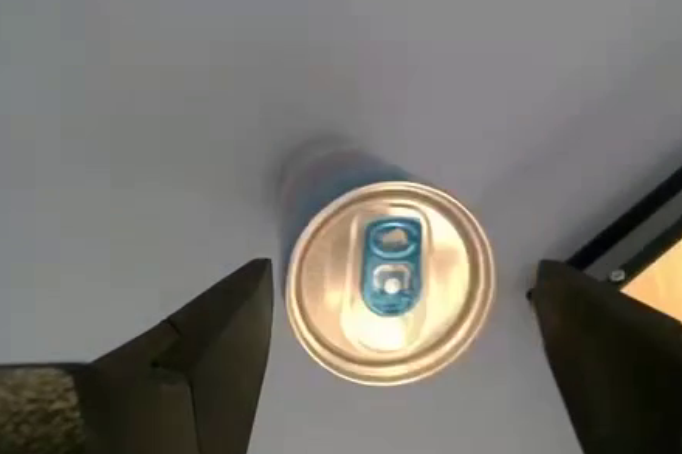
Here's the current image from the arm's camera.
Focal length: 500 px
The separation between the fingertips and the blue-and-silver canned beverage @ column 391, row 281 measures 1.1cm.
